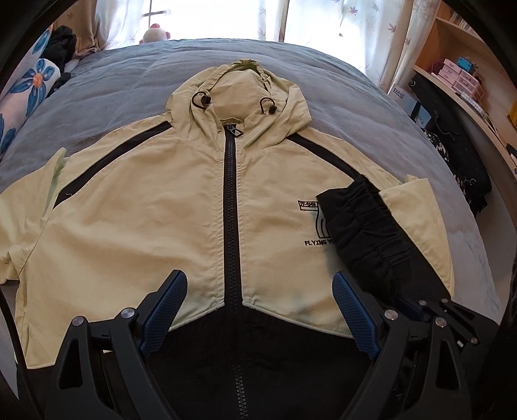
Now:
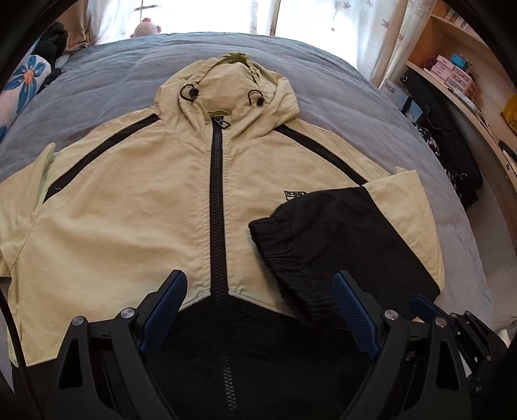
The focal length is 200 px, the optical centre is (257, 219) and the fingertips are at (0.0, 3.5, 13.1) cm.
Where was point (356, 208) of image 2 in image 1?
[371, 215]
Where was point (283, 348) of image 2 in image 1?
[295, 358]
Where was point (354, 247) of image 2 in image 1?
[368, 256]
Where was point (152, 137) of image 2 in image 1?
[164, 145]
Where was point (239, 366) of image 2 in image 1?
[251, 377]
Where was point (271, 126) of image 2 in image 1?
[283, 135]
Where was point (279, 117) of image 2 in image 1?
[292, 126]
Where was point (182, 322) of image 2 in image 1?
[194, 332]
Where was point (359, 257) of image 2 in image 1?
[373, 265]
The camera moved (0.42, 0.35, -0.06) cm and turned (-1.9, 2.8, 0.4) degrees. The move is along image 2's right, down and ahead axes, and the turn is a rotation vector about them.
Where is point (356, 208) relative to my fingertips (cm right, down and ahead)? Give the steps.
Same point in image 1: (371, 215)
Lens distortion: too large to triangulate
Depth ≈ 22.4 cm
Right of the camera ≈ 12.3 cm
Down from the camera ≈ -1.3 cm
From the fingertips = (right, down, depth) - fingertips = (12.3, -1.3, 22.4) - (0.0, 3.5, 13.1) = (12.3, -4.8, 9.3) cm
Is that point where the fingertips would close? no
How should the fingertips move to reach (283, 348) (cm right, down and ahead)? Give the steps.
Same point in image 1: (295, 358)
Lens distortion: too large to triangulate
Depth ≈ 13.9 cm
Right of the camera ≈ 2.2 cm
Down from the camera ≈ 10.7 cm
From the fingertips = (right, down, depth) - fingertips = (2.2, 10.7, 13.9) - (0.0, 3.5, 13.1) = (2.2, 7.2, 0.8) cm
Is that point where the fingertips would close? no
